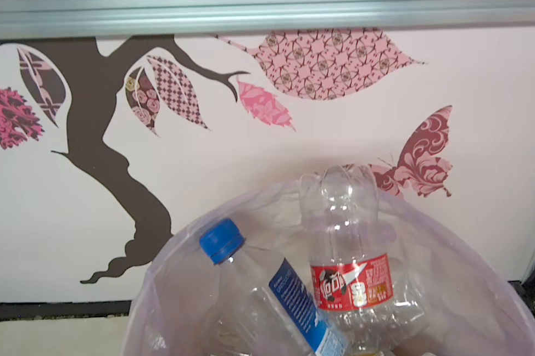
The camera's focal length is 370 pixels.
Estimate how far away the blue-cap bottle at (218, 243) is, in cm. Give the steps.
Real size ≈ 3.0 cm
Opposite edges: (206, 254), (238, 229)
Size in pixels = √((238 − 206)² + (254 − 229)²) = 41 px
Depth = focal length × real size ÷ size in pixels = 370 × 3.0 ÷ 41 = 27.1 cm
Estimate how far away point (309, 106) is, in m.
0.414
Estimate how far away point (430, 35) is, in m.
0.365
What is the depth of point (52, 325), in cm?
56.2
